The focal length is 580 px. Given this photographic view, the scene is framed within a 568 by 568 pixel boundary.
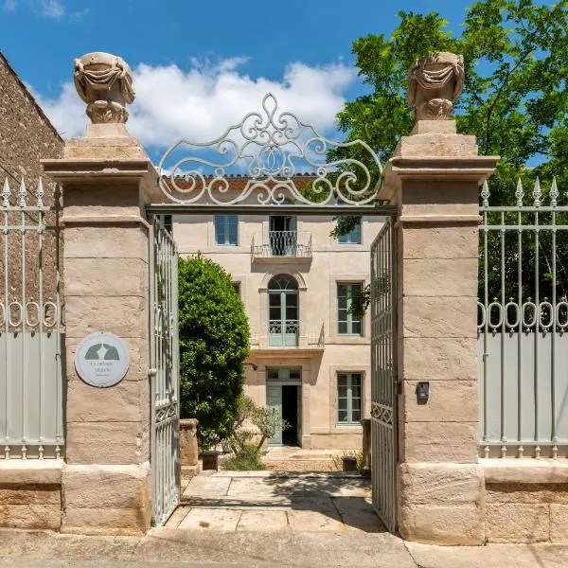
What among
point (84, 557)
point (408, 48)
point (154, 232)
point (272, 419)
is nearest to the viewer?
point (84, 557)

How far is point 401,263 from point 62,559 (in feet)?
12.5

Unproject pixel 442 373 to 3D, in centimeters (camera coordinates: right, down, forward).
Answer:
(143, 81, 526)

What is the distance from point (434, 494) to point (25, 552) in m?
3.52

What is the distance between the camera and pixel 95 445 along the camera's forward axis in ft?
17.1

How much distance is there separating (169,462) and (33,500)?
1411mm

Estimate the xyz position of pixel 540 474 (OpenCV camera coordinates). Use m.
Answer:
(2.27, 1.69, 5.18)

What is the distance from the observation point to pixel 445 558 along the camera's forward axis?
4824 millimetres

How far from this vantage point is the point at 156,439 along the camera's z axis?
5.69 m

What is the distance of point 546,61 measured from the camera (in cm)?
926

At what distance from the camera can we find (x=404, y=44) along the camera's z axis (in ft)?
30.9

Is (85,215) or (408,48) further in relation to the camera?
(408,48)

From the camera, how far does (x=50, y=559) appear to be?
15.5 feet

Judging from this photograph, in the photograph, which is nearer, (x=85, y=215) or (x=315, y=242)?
(x=85, y=215)

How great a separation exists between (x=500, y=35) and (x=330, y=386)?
13010 millimetres

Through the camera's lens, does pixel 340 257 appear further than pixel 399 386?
Yes

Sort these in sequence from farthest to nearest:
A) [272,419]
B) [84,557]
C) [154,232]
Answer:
[272,419]
[154,232]
[84,557]

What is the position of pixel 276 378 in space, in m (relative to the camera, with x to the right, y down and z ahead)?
(-0.25, 3.25, 20.12)

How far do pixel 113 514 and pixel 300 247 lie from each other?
15.6 metres

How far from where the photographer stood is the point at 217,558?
15.9ft

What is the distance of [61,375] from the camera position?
5441 millimetres

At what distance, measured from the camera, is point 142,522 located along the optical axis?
17.0ft

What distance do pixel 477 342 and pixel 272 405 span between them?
15175mm
